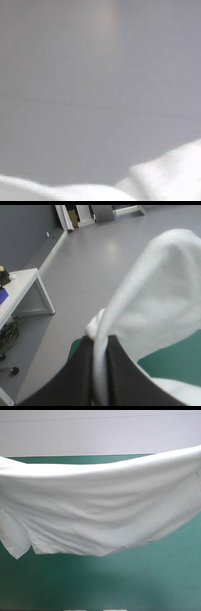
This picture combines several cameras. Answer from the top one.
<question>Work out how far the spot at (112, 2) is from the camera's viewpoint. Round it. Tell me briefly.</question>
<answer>That's 3.9 metres.</answer>
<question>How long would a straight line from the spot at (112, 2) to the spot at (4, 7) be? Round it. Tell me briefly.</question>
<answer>Approximately 0.8 metres.</answer>
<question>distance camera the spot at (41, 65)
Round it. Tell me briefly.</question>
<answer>Around 3.0 metres.</answer>
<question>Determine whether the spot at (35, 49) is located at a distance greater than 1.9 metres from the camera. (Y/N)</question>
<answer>Y</answer>
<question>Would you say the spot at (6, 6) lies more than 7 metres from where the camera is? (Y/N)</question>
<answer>N</answer>
